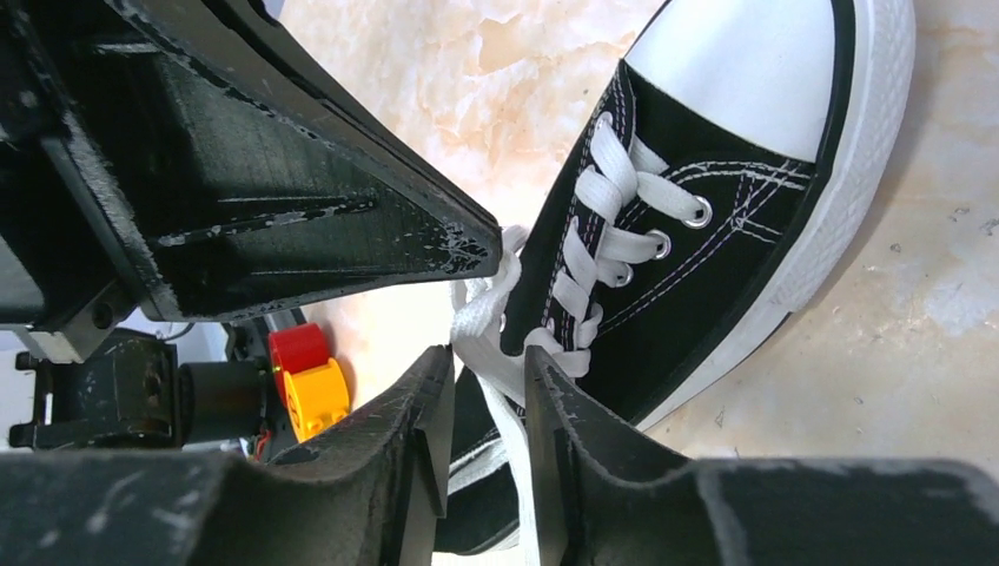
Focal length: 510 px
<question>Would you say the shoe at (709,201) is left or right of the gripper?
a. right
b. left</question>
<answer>a</answer>
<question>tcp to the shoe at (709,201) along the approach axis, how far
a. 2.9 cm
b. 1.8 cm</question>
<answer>a</answer>
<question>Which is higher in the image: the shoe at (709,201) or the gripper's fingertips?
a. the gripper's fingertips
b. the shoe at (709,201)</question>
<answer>b</answer>
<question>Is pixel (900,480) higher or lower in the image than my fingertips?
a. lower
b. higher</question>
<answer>a</answer>
